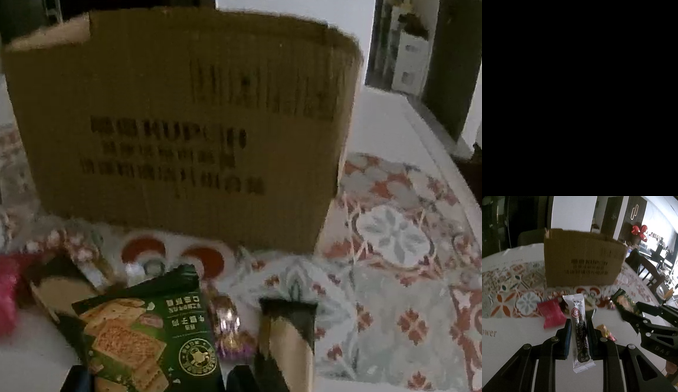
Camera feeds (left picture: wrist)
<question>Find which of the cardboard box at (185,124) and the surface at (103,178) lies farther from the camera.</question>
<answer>surface at (103,178)</answer>
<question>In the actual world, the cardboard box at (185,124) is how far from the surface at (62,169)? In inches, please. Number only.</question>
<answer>4.2</answer>
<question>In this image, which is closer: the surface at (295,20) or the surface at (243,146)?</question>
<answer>surface at (243,146)</answer>
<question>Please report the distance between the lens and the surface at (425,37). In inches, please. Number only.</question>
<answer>116.0</answer>
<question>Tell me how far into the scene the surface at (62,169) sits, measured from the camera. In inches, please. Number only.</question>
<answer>9.8</answer>
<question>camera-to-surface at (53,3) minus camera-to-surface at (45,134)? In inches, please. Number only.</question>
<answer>44.2</answer>
